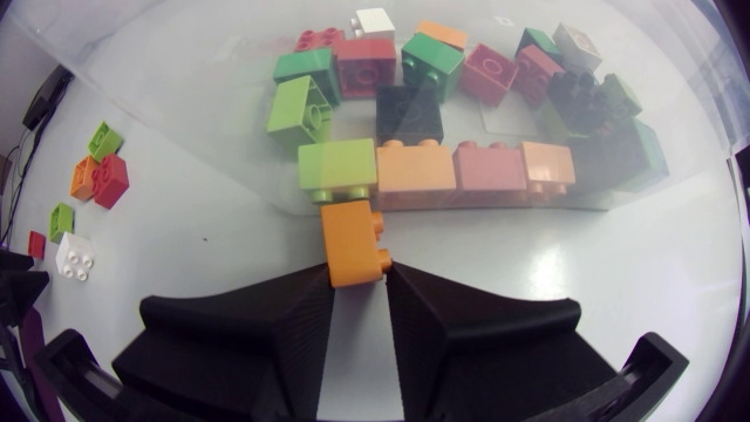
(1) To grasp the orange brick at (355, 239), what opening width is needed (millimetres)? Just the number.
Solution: 20
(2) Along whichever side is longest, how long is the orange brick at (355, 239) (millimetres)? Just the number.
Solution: 31
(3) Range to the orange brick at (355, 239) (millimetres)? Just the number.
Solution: 98
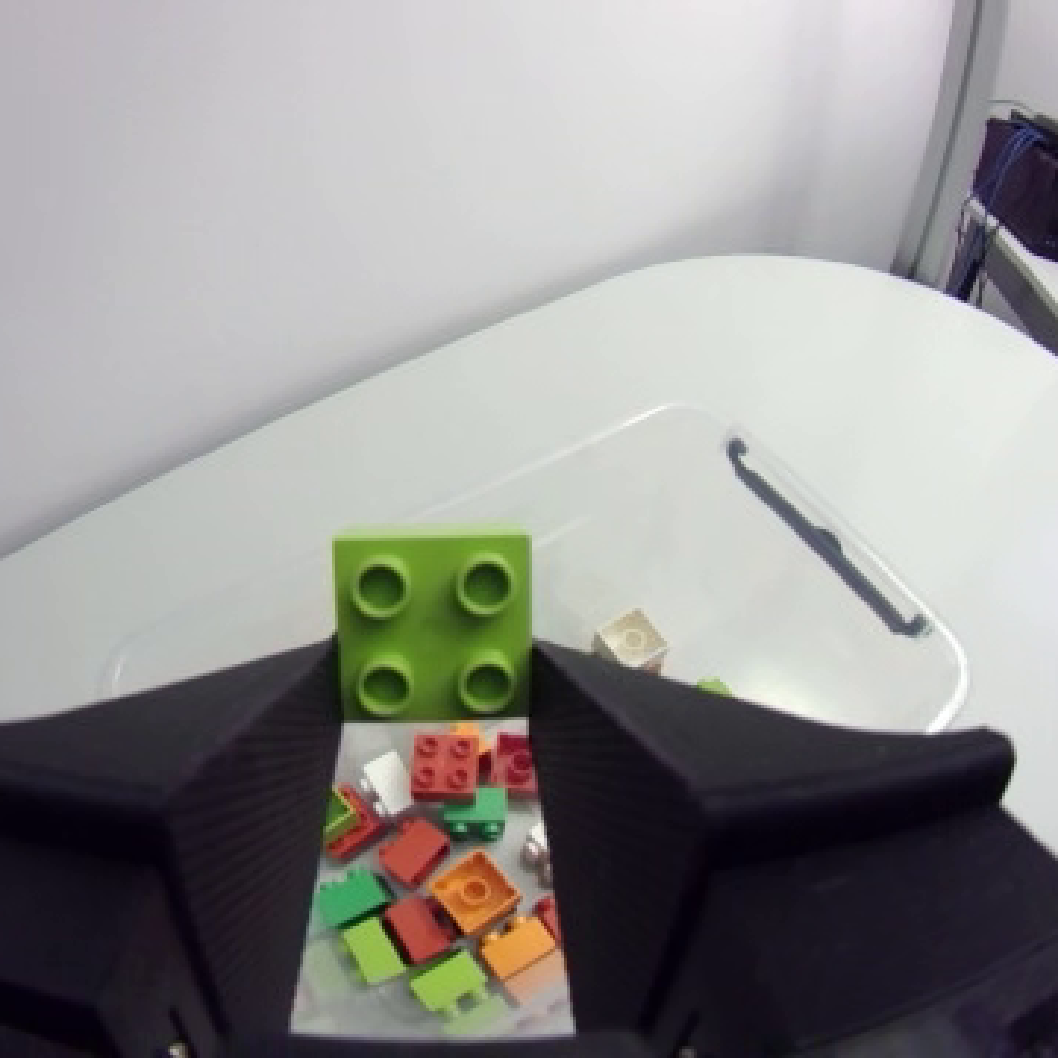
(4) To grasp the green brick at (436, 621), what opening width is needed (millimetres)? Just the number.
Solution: 31
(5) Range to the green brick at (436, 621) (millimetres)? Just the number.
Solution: 104
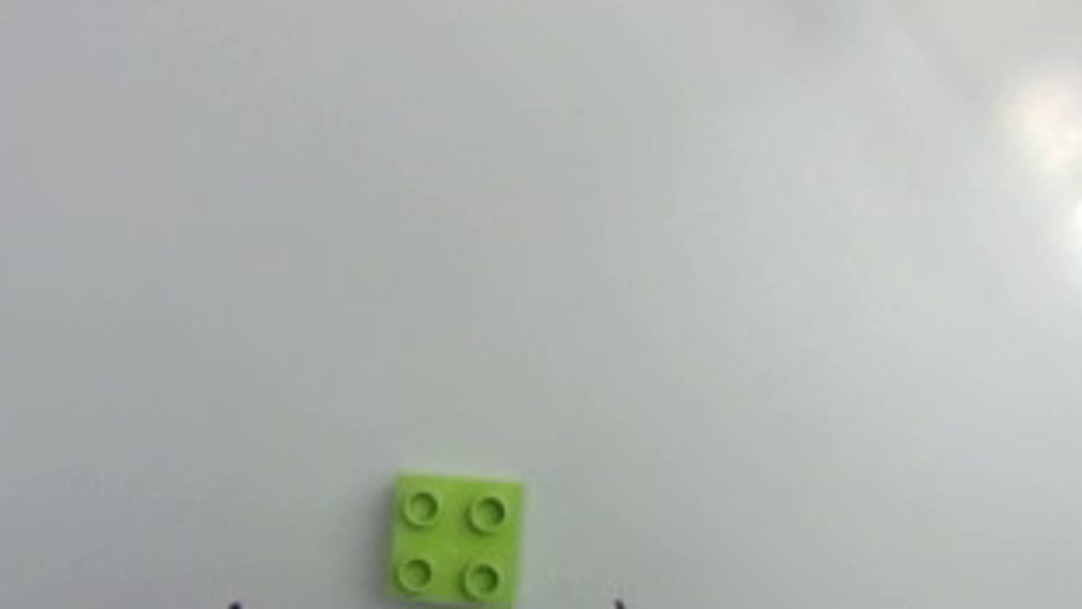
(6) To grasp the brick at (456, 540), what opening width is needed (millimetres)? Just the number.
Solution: 34
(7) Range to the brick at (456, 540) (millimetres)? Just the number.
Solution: 202
